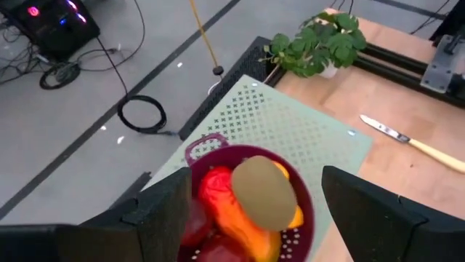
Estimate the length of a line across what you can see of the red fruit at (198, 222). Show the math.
Real span ~ 3.8 cm
Edge pixels: (193, 246), (203, 206)
Span in the image = sqrt((203 - 193)**2 + (246 - 206)**2) = 41 px
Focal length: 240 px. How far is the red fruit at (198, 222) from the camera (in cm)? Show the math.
Depth = focal length * real span / span in the image = 240 * 3.8 / 41 = 22.2 cm
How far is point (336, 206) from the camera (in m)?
0.093
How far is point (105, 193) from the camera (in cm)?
139.1
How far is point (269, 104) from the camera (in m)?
0.380
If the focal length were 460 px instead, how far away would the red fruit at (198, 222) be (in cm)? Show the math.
Depth = focal length * real span / span in the image = 460 * 3.8 / 41 = 42.6 cm
